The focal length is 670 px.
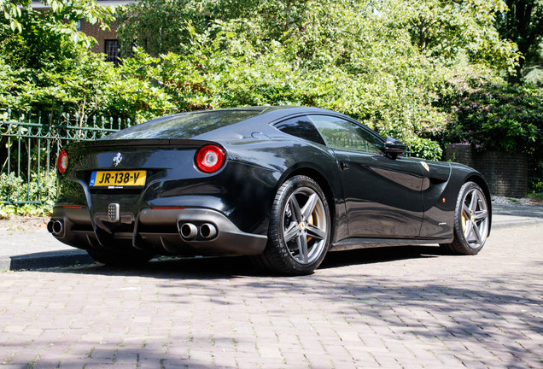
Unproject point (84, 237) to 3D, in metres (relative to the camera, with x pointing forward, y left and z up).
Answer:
(5.42, 1.52, -0.43)

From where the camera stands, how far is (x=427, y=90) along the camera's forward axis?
22.3 meters

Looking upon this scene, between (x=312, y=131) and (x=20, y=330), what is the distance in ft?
10.4

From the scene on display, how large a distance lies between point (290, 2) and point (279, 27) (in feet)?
2.86

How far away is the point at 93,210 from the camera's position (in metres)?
5.29

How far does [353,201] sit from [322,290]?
1255 millimetres

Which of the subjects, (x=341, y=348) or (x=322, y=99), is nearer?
(x=341, y=348)

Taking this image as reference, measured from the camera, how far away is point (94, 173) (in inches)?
212

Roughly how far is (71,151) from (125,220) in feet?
3.36

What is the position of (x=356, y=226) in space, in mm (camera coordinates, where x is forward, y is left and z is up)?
(6035, -769, -383)

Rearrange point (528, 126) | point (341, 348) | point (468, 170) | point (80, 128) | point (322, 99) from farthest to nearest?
point (528, 126)
point (322, 99)
point (80, 128)
point (468, 170)
point (341, 348)

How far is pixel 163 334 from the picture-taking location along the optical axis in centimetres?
359

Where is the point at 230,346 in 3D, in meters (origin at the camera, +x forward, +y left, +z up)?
(3.36, 0.21, -0.81)

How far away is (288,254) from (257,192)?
614 millimetres

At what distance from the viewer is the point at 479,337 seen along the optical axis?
12.3 ft

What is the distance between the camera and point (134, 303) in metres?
4.37

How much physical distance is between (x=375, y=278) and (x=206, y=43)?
53.8 feet

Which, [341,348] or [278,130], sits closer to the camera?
[341,348]

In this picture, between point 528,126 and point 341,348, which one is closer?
point 341,348

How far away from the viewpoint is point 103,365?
2.99m

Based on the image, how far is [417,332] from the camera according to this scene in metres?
3.78

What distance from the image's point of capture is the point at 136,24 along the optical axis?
77.6 ft

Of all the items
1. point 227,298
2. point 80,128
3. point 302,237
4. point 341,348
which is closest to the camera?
point 341,348
